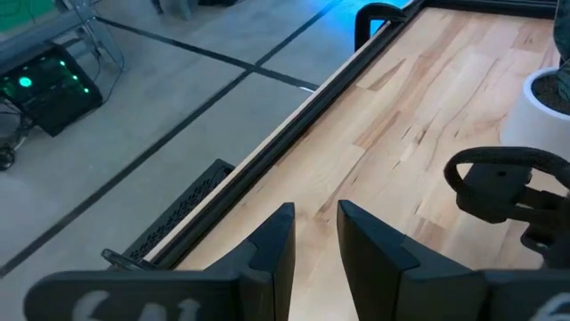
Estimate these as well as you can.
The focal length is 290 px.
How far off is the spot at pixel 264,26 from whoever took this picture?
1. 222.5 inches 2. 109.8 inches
2. 109.8 inches
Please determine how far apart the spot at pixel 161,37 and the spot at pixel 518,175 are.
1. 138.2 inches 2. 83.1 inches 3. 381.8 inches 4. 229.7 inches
1. 138.2 inches
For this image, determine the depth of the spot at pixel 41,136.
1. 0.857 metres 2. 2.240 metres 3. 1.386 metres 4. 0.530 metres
2. 2.240 metres
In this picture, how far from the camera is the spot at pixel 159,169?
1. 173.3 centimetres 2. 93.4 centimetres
1. 173.3 centimetres
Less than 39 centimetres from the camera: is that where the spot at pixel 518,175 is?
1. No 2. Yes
2. Yes
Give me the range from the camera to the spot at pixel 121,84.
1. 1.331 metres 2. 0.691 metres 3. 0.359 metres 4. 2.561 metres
4. 2.561 metres
